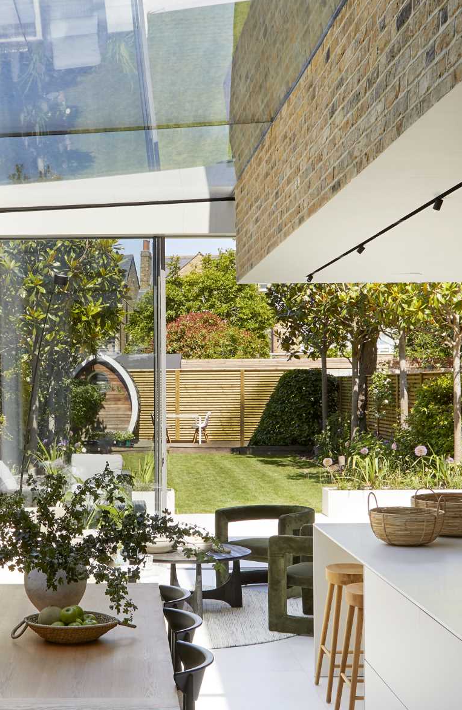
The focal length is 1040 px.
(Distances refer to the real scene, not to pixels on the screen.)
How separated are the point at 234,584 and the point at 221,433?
238 inches

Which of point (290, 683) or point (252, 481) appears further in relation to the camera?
point (252, 481)

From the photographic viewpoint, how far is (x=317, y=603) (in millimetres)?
5920

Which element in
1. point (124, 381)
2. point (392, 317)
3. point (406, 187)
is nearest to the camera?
point (406, 187)

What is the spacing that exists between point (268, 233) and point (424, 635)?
3.48m

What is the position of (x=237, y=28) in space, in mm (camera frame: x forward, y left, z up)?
(5088, -28, 1573)

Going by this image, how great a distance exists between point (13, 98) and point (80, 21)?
46.6 inches

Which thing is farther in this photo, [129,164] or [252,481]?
[252,481]

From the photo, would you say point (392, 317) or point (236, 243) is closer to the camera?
point (236, 243)

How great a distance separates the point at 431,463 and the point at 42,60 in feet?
26.6

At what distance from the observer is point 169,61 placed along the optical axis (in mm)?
5396

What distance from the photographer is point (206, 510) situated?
40.4 ft

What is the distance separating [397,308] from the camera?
1271cm

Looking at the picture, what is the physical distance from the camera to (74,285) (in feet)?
31.7

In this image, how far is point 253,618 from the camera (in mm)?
7159

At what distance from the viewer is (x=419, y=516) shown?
484 centimetres

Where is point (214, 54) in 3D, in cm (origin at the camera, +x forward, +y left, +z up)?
(537, 9, 154)

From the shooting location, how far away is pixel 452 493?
17.6 feet

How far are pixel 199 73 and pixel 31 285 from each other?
4349 mm

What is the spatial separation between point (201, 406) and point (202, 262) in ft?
6.95

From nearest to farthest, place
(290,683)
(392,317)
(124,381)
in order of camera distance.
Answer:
(290,683), (124,381), (392,317)

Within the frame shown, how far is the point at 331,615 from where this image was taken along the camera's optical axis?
5.71 m

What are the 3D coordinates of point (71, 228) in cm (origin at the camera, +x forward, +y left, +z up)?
(961, 148, 117)
